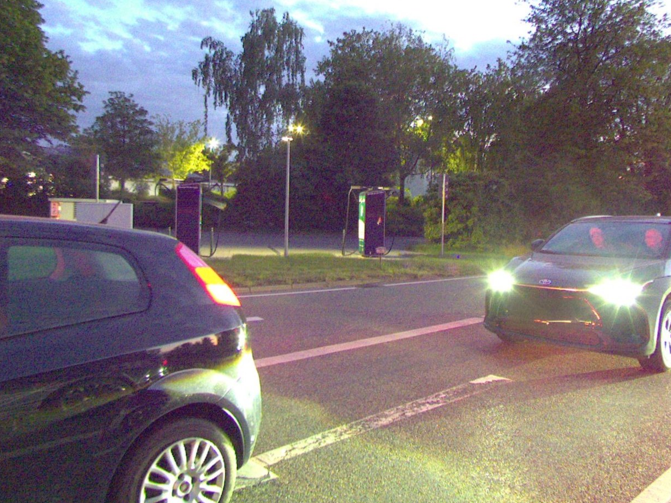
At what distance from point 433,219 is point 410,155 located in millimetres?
19184

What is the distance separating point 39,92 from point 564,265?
19.6 meters

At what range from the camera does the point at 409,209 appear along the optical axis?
43.7 metres

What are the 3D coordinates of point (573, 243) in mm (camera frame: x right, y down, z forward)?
(3415, -120, 8116)

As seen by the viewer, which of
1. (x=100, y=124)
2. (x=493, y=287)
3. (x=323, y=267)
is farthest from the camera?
(x=100, y=124)

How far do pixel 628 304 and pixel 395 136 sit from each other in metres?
31.7

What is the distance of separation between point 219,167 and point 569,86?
33290 millimetres

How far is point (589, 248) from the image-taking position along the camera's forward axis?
795cm

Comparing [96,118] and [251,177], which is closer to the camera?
[251,177]

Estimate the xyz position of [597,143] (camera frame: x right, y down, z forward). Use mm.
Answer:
(15621, -6271, 33478)

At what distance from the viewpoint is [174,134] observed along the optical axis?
6686cm

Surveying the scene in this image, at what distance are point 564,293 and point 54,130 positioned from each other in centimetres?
2083

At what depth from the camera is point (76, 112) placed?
2233 cm

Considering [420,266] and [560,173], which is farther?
[560,173]

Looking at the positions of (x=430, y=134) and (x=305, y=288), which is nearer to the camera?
(x=305, y=288)

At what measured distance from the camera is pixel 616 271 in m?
5.86

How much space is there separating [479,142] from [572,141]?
2176 centimetres

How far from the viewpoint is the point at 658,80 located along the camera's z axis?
1379 inches

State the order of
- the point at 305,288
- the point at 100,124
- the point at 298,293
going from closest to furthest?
1. the point at 298,293
2. the point at 305,288
3. the point at 100,124

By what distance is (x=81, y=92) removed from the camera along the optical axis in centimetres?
2183

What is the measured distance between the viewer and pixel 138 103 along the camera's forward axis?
146 feet

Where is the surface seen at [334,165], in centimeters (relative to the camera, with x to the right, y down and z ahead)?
(-12, -569, 3716)

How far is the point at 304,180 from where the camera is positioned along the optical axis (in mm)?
35365
